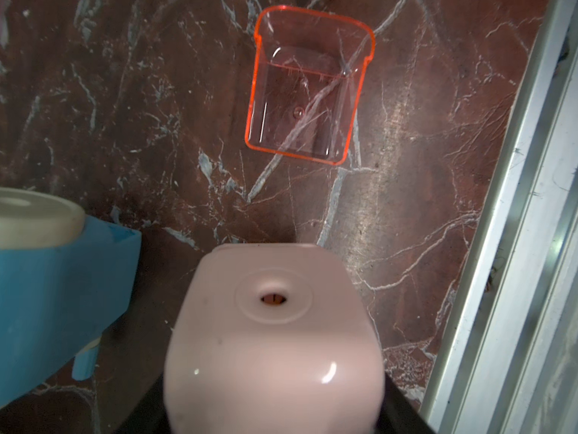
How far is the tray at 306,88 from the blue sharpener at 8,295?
15.7 centimetres

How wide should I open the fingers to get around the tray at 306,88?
6.4 centimetres

